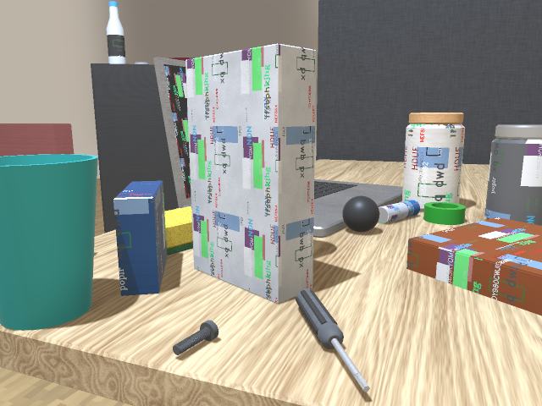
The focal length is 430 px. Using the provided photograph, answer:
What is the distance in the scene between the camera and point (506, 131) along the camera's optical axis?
19.40 inches

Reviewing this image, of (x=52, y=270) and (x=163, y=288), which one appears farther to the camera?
(x=163, y=288)

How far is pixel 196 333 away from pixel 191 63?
0.671ft

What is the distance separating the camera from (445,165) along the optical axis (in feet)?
1.855

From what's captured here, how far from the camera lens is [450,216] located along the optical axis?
0.516 m

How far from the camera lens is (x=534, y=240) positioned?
0.356 metres

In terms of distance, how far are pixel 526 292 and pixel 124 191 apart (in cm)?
29.5

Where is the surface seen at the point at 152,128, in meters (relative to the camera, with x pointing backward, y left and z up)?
(-1.522, 0.421, 0.264)

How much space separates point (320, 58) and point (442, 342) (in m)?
1.162

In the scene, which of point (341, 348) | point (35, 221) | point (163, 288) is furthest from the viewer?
point (163, 288)

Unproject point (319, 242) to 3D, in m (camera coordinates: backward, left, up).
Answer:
(-0.448, -0.051, -0.041)

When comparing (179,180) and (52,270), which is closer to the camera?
(52,270)

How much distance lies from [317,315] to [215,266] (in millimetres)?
119

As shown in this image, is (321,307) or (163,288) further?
(163,288)

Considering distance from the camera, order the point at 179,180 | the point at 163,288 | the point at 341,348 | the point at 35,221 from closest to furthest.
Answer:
the point at 341,348
the point at 35,221
the point at 163,288
the point at 179,180

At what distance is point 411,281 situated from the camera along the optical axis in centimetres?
34.1

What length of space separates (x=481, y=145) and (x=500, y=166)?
74.7 centimetres

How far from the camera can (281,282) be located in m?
0.298

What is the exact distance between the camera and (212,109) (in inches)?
12.65

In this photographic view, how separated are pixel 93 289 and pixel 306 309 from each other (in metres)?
0.169

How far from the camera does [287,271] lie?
301 mm

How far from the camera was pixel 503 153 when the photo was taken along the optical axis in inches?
19.52

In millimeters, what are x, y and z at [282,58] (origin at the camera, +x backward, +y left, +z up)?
(-269, -7, 91)
